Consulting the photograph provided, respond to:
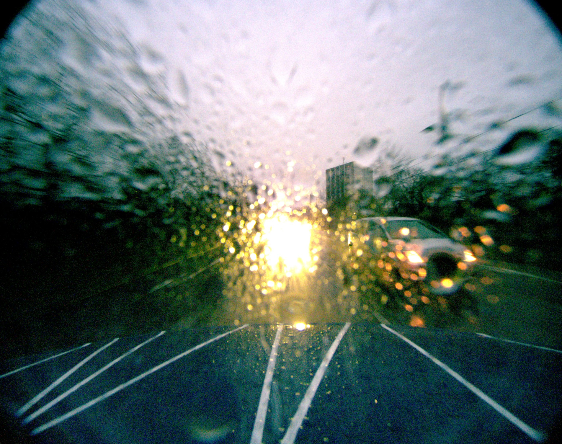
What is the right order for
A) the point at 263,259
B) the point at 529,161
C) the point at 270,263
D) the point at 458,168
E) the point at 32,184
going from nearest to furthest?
the point at 270,263, the point at 263,259, the point at 32,184, the point at 529,161, the point at 458,168

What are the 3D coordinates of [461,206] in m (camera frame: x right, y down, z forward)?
(38.26, -3.79, 42.08)

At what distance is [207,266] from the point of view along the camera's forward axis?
7953 mm

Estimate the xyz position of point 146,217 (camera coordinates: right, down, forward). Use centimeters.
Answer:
(-1051, -53, 1531)

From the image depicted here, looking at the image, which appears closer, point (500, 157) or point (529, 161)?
point (529, 161)

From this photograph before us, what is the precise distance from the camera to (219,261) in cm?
880

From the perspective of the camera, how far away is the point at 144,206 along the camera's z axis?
15.3 metres

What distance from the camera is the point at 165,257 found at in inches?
367

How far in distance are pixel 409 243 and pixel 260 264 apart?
16.6 ft

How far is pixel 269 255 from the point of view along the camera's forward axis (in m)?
9.84

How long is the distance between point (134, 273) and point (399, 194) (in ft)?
174

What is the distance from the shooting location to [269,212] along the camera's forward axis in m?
63.4

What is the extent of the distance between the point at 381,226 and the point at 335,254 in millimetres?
3566

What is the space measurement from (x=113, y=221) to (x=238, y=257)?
29.0ft

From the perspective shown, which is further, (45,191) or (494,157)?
(494,157)

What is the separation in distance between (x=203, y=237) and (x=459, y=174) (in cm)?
3746

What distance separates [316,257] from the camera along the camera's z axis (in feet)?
30.6

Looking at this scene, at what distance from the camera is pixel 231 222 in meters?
33.0

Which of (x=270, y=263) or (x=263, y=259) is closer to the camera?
(x=270, y=263)

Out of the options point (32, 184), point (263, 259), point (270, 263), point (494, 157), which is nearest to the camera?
point (270, 263)

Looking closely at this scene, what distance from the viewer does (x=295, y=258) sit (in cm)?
883

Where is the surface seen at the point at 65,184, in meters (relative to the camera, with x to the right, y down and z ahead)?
(-12.26, -2.26, 11.15)

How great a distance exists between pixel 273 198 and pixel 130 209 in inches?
1981
